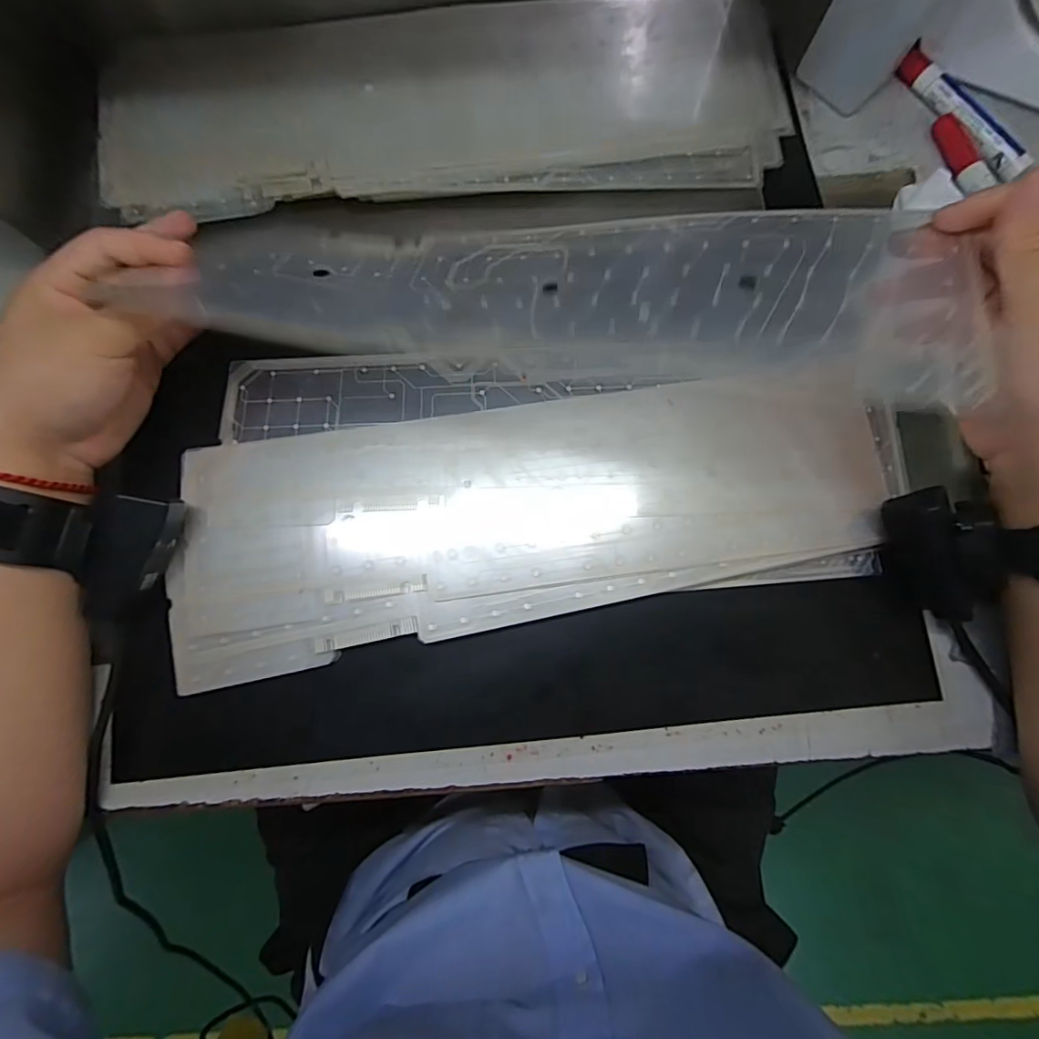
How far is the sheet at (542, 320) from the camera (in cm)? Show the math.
Opposite edges: (95, 284), (988, 350)
True size ≈ 45.2 cm
Apparent size = √((988 - 95)² + (350 - 284)²) = 895 px
Focal length ≈ 510 px
Distance = focal length × true size / apparent size = 510 × 45.2 / 895 = 25.8 cm
